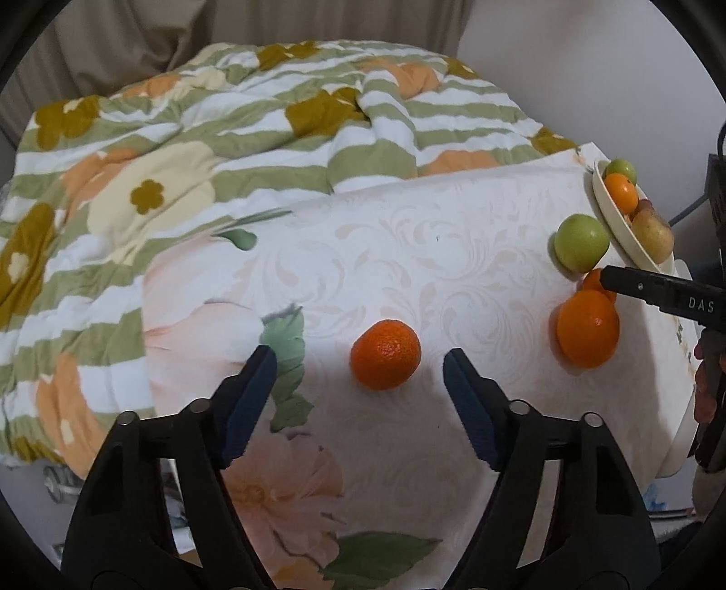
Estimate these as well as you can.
Of two statements, 'the pale fruit at (581, 240) is left of the centre' and 'the pale fruit at (581, 240) is right of the centre', which is false, the second or the first?

the first

If the image were flipped only top to bottom, which side of the tangerine at (386, 355) would the pale fruit at (581, 240) be on, left or right?

right

